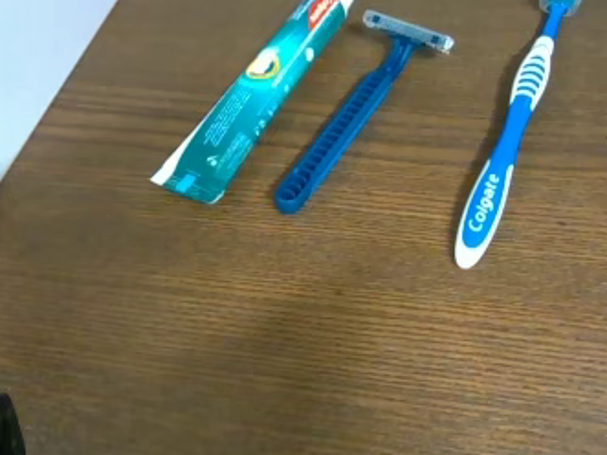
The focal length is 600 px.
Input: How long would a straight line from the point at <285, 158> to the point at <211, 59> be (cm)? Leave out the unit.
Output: 7.8
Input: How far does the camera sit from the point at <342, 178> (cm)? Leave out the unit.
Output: 25.2
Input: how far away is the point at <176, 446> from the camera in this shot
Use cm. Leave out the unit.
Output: 19.8
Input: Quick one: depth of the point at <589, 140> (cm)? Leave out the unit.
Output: 25.2
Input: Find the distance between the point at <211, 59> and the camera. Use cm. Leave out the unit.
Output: 30.0
